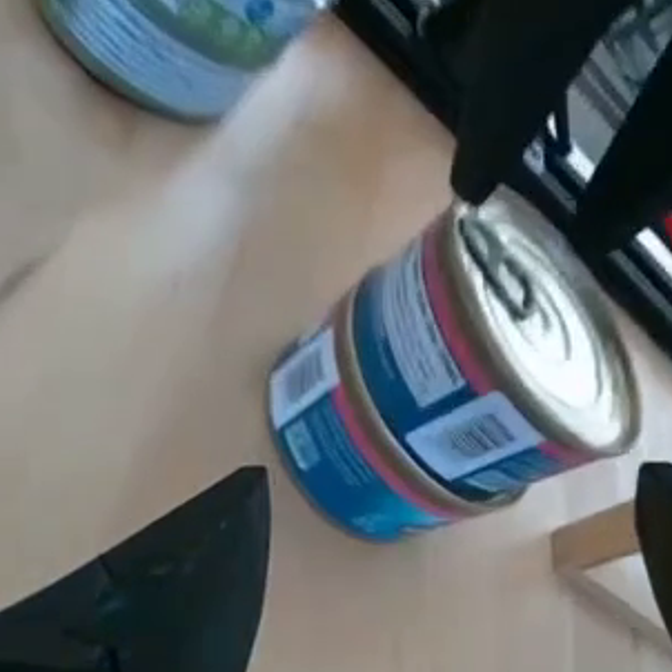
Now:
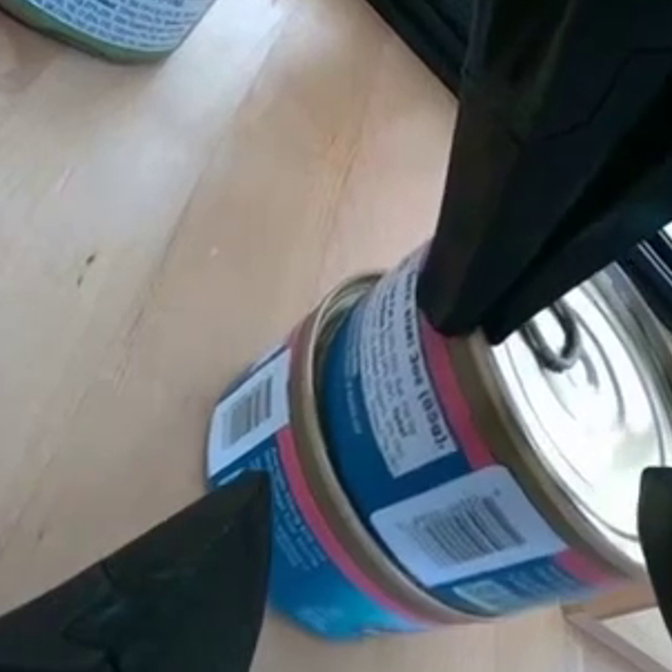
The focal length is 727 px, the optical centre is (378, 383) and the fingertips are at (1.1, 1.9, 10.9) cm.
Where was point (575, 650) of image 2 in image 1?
[565, 601]
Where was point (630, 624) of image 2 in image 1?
[611, 570]
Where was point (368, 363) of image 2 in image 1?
[393, 329]
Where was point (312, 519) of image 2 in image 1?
[362, 445]
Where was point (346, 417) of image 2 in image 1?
[380, 369]
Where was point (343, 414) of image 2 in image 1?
[378, 368]
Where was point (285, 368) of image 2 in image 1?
[331, 340]
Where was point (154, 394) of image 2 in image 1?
[227, 378]
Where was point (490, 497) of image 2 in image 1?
[492, 412]
